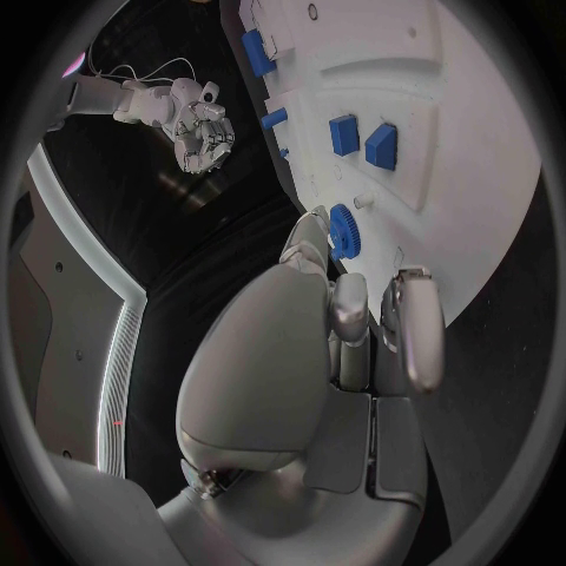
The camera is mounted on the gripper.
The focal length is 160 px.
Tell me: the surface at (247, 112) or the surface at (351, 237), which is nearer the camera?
The surface at (351, 237)
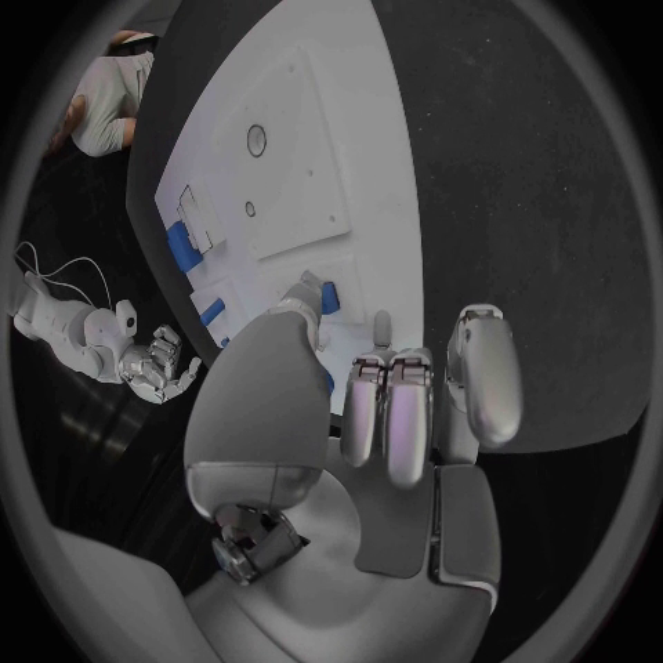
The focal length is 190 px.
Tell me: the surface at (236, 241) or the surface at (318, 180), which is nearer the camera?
The surface at (318, 180)
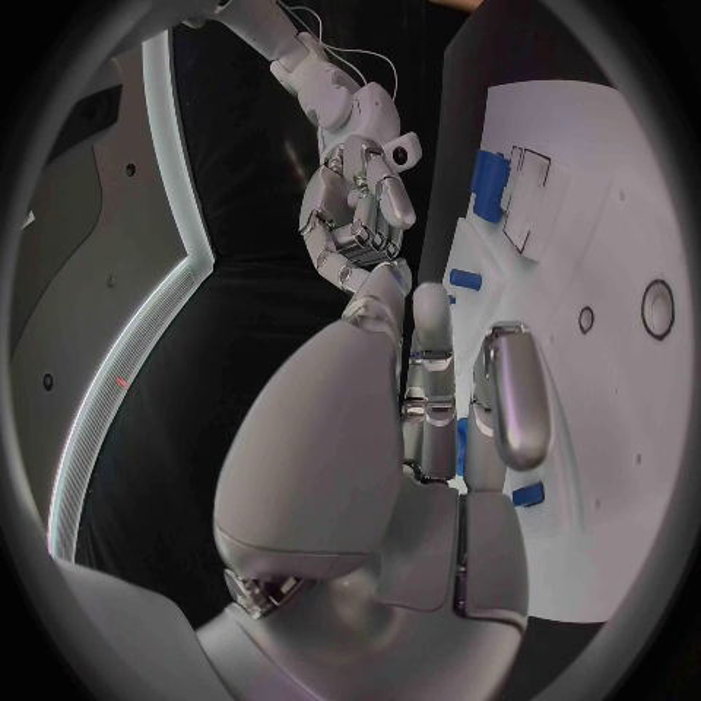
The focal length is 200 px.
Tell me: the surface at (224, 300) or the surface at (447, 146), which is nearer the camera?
The surface at (447, 146)
